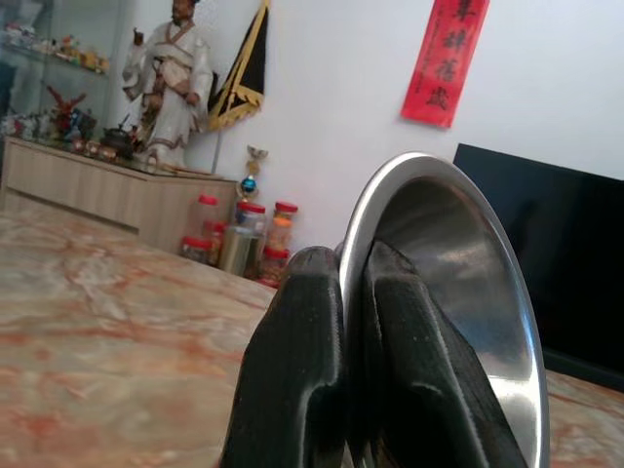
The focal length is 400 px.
If I'm looking through this camera, how far away is pixel (50, 270) in meters? Return JSON. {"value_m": 0.713}
If I'm looking through this camera, how far away is pixel (567, 442) in meters? Return JSON. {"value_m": 0.598}
If I'm looking through this camera, how far away is pixel (204, 398) in meters? Return JSON. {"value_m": 0.478}
If I'm looking through this camera, how far away is pixel (476, 228) in meters? Return JSON. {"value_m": 0.168}
If I'm looking through this camera, how far away is pixel (81, 270) in meters? Return JSON. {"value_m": 0.752}
If I'm looking through this camera, how far away is pixel (326, 297) in meters? Return JSON. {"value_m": 0.068}
What depth would a depth sensor at the camera report for pixel (94, 253) in meters? Return JSON. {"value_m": 0.872}
How far apart, point to point, are pixel (476, 228) and pixel (326, 297) in meters? Return JSON. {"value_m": 0.120}
